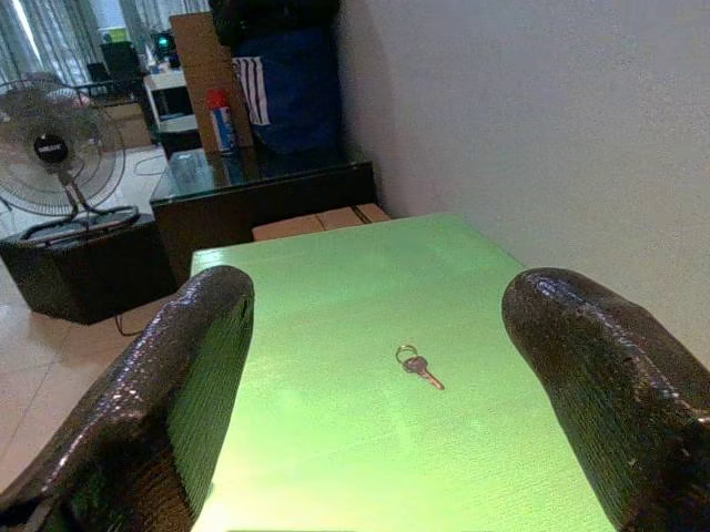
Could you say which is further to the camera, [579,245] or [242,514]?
[579,245]

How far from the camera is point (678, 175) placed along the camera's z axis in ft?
1.18

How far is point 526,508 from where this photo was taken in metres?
0.31

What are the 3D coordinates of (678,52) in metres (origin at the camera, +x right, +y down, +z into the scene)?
(0.249, -0.160, 0.341)

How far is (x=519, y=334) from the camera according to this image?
0.319 ft

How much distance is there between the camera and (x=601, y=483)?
74 mm

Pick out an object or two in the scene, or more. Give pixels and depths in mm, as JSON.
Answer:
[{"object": "key", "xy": [418, 367], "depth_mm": 438}]

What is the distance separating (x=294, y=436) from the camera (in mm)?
379

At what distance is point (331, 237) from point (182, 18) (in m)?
0.84

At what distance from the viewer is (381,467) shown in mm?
347

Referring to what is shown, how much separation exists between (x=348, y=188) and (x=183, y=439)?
1.03 meters

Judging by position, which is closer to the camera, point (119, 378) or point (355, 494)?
point (119, 378)

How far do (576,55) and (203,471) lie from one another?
496 mm

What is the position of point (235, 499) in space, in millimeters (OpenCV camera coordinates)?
(-89, 179, 333)

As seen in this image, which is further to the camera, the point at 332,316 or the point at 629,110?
the point at 332,316

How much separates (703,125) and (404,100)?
581 mm

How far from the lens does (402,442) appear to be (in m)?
0.36

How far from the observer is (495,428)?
368 millimetres
